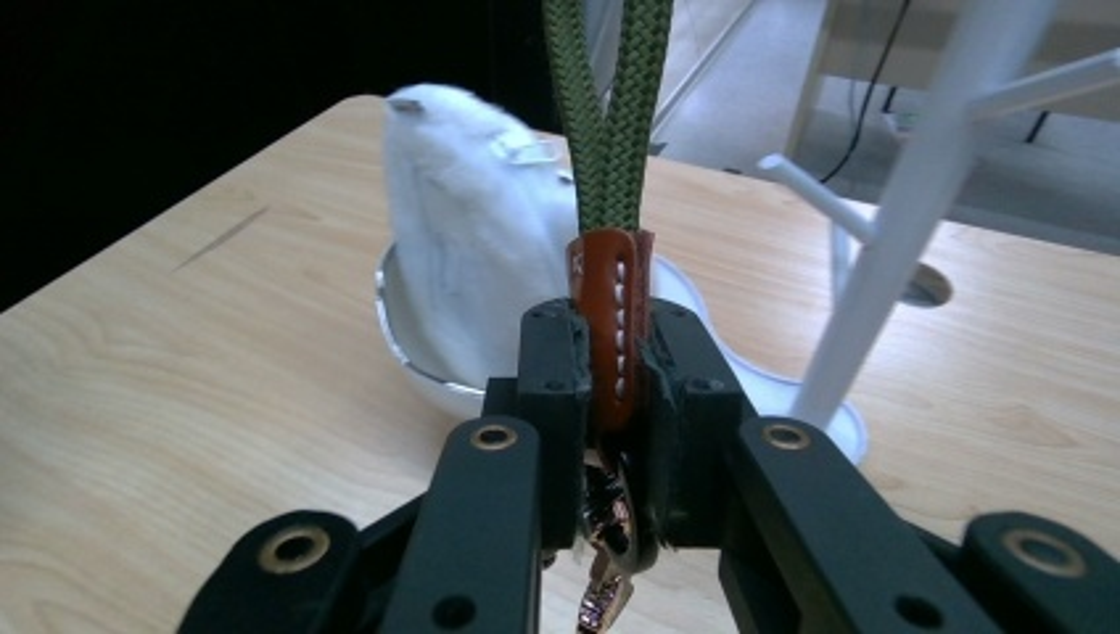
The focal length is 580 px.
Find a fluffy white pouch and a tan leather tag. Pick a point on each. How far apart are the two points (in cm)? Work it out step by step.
Fluffy white pouch: pixel (479, 191), depth ~ 19.7 cm
Tan leather tag: pixel (608, 252), depth ~ 9.0 cm
Gap across the image ~ 4.8 cm
Depth gap = 19.7 - 9.0 = 10.7 cm
Straight-line distance = sqrt(gap across the image**2 + depth gap**2) = sqrt(4.8**2 + 10.7**2) = 11.7 cm
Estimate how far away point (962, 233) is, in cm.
42.1
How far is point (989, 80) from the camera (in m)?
0.161
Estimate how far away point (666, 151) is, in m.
1.734
